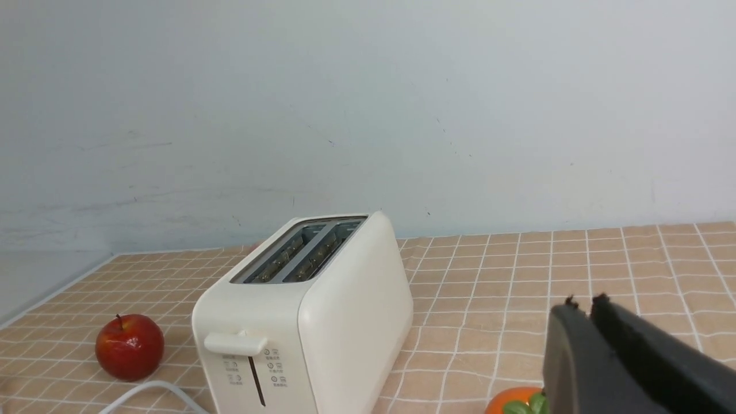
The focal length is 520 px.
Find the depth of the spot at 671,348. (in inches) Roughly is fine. About 4 in
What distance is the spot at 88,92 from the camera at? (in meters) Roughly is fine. About 1.04 m
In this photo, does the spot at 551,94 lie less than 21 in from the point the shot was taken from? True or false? False
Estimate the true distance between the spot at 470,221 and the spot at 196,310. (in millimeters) About 537 mm
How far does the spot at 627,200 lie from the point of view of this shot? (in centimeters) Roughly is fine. About 78 cm
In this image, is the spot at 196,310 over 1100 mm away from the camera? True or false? False
